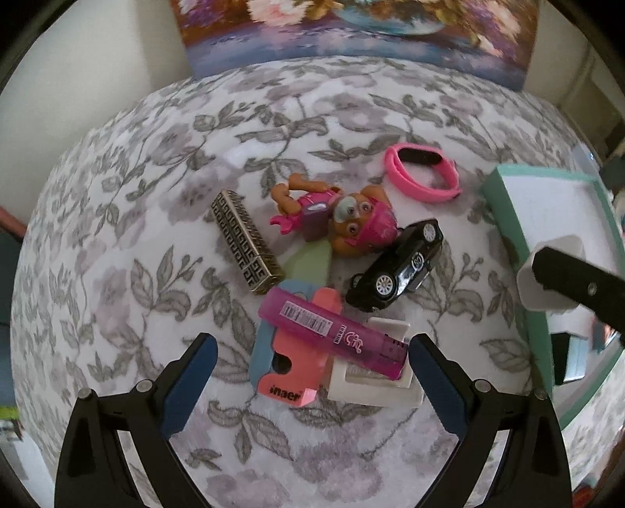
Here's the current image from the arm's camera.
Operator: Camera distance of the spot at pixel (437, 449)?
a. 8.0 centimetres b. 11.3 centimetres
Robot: b
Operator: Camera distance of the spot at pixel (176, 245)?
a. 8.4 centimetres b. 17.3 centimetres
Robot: b
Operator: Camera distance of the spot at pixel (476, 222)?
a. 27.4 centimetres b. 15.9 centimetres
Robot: b
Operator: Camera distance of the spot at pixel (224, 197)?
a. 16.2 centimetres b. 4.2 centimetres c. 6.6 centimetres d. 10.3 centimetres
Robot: a
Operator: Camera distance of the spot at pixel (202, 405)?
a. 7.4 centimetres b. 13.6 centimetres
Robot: b
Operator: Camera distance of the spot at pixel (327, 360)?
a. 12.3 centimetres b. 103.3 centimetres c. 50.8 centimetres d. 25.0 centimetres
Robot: a
